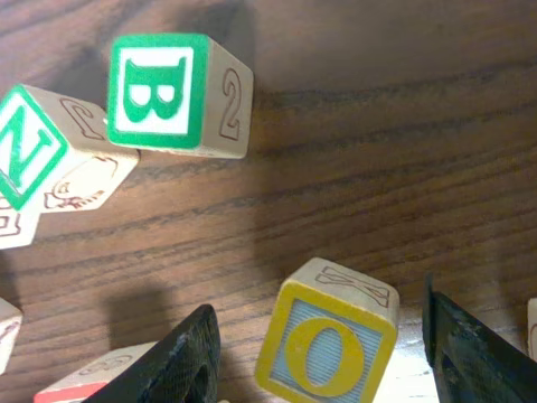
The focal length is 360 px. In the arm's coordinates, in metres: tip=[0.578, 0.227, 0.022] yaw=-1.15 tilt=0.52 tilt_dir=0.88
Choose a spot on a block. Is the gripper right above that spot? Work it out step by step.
Block: at (329, 343)
Spot straight below the gripper: (311, 332)
Gap right in the picture ≈ 0.006 m
Gap up in the picture ≈ 0.001 m
Picture right, in the arm's axes = (cos(yaw), sin(yaw)) = (cos(-1.15), sin(-1.15)) = (0.408, -0.913)
Picture up, in the arm's axes = (-sin(yaw), cos(yaw)) = (0.913, 0.408)
Move = gap right · picture right + gap up · picture up = 0.006 · (0.408, -0.913) + 0.001 · (0.913, 0.408) = (0.003, -0.005) m
New position = tip + move = (0.578, 0.227) + (0.003, -0.005) = (0.581, 0.222) m
Length of the move = √(0.003² + (-0.005)²) = 0.006 m
Lined up (within 0.02 m)? 0.006 < 0.02, so yes
